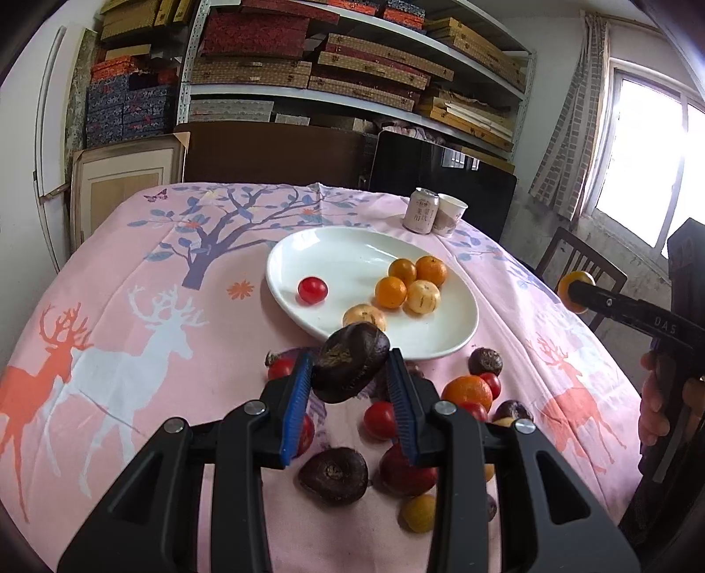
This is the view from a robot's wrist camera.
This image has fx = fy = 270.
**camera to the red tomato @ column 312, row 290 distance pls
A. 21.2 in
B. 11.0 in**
B. 11.0 in

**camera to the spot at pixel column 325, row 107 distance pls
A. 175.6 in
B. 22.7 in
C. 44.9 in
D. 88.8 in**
C. 44.9 in

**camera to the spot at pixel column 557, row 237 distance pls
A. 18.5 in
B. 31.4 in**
B. 31.4 in

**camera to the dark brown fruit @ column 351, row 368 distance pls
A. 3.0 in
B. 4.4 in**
B. 4.4 in

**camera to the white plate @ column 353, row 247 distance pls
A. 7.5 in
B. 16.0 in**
B. 16.0 in

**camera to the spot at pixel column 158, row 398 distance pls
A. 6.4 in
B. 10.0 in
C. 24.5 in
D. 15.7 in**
A. 6.4 in

